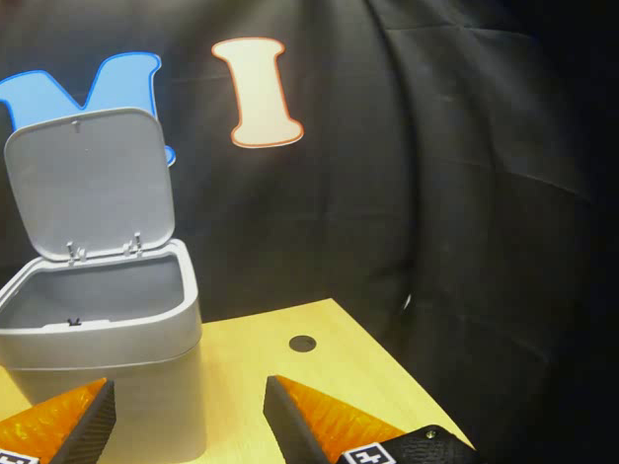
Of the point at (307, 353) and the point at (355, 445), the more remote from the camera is the point at (307, 353).
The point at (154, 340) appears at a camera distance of 20.3 centimetres.
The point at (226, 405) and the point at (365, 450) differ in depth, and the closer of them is the point at (365, 450).
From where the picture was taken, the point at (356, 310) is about 86.3 centimetres away.
